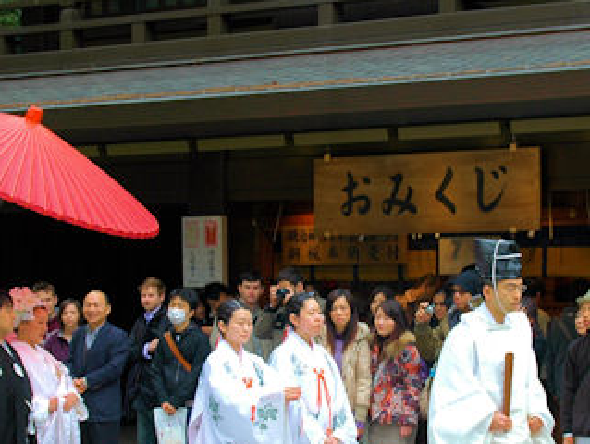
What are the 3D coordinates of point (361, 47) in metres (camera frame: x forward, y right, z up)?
(13.78, 0.65, 1.69)

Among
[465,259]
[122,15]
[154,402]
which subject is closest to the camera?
[154,402]

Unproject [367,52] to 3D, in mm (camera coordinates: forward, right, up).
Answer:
(13517, 686, 1605)

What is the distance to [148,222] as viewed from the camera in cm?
756

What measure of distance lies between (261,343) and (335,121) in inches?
82.3

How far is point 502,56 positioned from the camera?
11.9 meters

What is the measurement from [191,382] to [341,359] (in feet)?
4.51

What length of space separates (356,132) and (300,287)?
6.32ft

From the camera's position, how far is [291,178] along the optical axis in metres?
13.8

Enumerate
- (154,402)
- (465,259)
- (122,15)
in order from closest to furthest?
1. (154,402)
2. (465,259)
3. (122,15)

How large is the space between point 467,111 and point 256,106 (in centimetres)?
176

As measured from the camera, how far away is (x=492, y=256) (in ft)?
22.8

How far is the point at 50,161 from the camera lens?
723cm

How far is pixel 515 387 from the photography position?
6923 mm

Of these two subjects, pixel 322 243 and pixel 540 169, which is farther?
pixel 322 243

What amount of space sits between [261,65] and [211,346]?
11.6ft

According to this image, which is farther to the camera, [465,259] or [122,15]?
[122,15]

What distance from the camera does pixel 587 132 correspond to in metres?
11.9

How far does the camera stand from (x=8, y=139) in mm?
7204

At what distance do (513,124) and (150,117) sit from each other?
3.16m

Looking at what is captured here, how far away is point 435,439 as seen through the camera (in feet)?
22.6

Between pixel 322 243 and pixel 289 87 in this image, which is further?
pixel 322 243

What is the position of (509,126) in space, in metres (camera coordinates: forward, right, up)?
(11.85, 1.80, 0.80)
